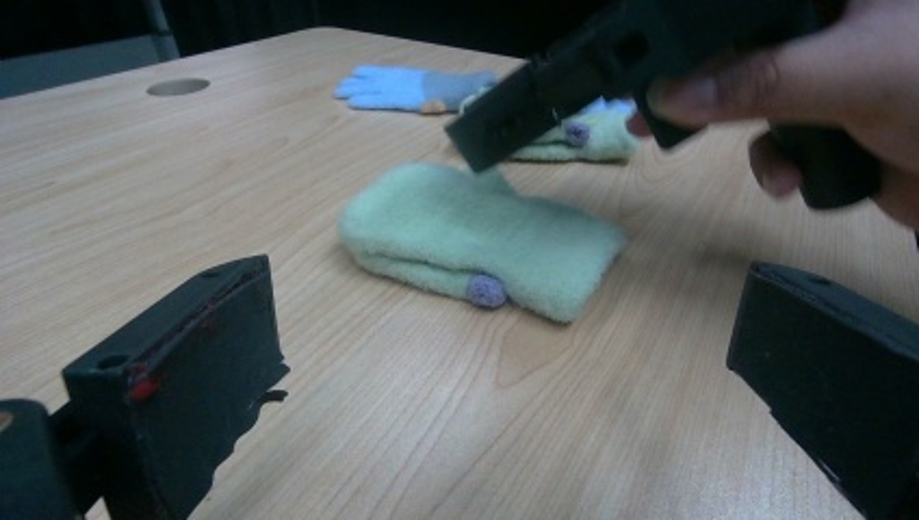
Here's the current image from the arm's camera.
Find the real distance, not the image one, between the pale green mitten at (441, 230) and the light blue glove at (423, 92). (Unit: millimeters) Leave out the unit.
208

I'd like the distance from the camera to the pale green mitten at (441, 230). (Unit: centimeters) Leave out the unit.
19.0

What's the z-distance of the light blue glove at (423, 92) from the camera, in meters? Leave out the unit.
0.361

